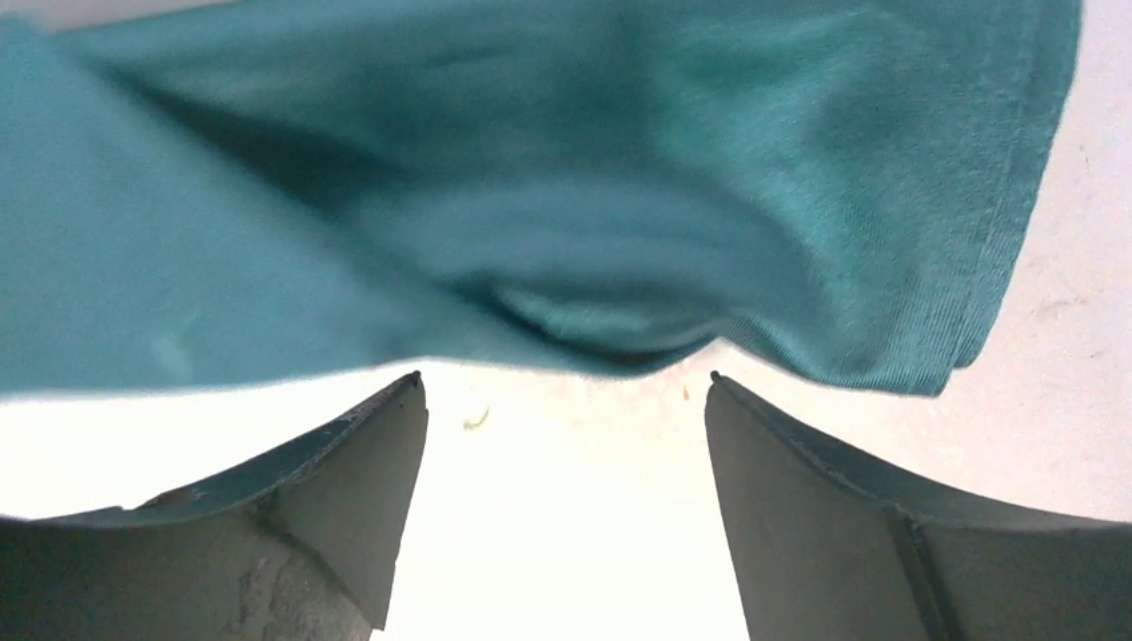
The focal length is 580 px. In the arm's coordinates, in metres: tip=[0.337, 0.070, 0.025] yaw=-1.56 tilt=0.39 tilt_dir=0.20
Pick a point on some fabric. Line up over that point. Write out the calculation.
Fabric: pixel (327, 186)
Going straight down, the gripper lands at: (568, 358)
Gap right in the image ≈ -0.060 m
Gap up in the image ≈ 0.048 m
Image right, in the arm's axes = (cos(yaw), sin(yaw)) = (cos(-1.56), sin(-1.56)) = (0.011, -1.000)
Image up, in the arm's axes = (-sin(yaw), cos(yaw)) = (1.000, 0.011)
Move = gap right × image right + gap up × image up = -0.060 × (0.011, -1.000) + 0.048 × (1.000, 0.011) = (0.047, 0.061) m
Goal = tip + move = (0.337, 0.070) + (0.047, 0.061) = (0.384, 0.131) m
Distance to move = √(0.047² + 0.061²) = 0.077 m
Lined up to begin with (within 0.02 m)? 0.077 ≥ 0.02, so no
